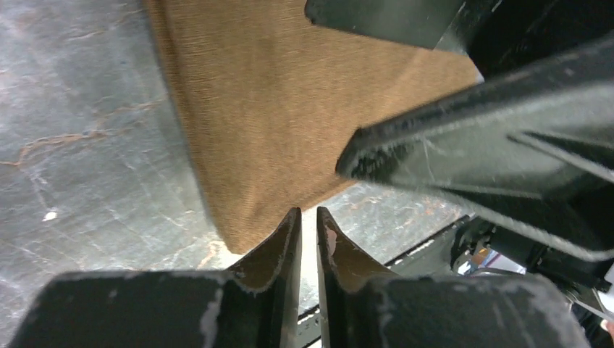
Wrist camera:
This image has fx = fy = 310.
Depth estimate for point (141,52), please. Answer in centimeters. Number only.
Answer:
12.7
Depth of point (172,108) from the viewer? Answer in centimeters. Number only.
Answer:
14.3
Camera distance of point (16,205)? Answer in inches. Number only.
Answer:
4.9
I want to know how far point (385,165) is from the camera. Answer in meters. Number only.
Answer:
0.068
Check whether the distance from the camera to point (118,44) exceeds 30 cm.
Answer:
No
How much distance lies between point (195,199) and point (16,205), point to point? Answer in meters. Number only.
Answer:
0.071
